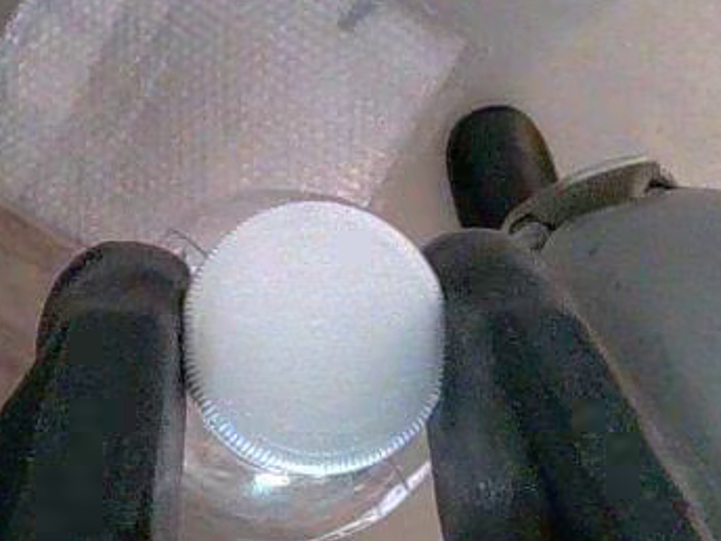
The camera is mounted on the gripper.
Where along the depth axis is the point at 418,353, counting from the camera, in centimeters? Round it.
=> 9 centimeters
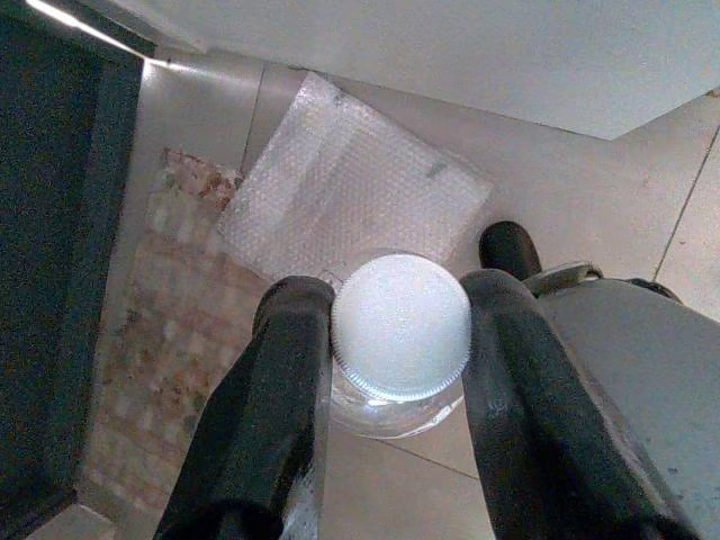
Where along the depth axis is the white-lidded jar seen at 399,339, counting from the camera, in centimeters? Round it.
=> 9 centimeters
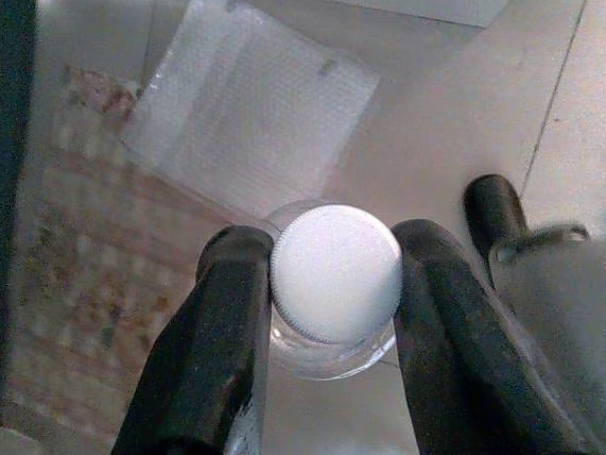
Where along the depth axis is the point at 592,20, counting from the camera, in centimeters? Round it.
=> 55 centimeters
